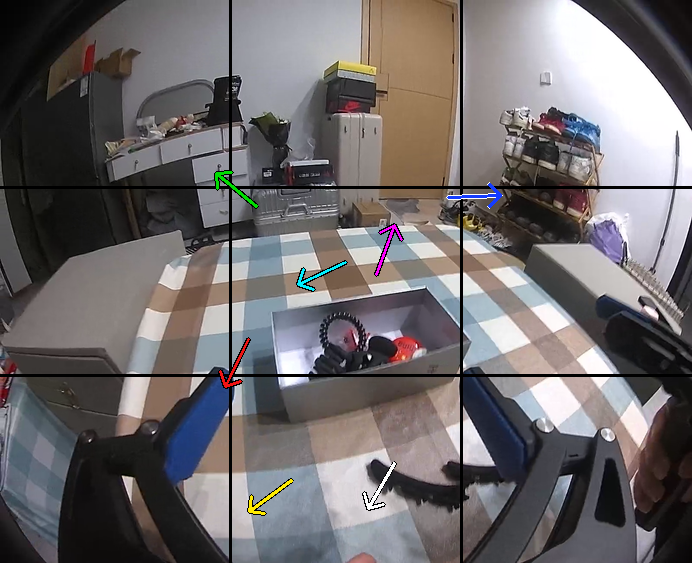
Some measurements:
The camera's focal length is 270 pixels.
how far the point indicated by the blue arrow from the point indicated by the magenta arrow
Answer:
The distance is about 37.9in.
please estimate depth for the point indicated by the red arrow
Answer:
Around 3.9in.
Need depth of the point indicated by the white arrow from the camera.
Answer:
Its depth is about 6.5in.
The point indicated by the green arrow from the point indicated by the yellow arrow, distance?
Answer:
Looks like 64.0in.
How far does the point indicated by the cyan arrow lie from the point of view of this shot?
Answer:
Somewhere near 16.4in.
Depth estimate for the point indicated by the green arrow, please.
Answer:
The point indicated by the green arrow sits about 51.9in away.
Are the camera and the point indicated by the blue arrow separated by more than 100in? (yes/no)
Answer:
No
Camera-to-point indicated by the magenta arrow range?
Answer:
69.6in from the camera.
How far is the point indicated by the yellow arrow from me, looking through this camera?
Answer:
Somewhere near 6.1in.
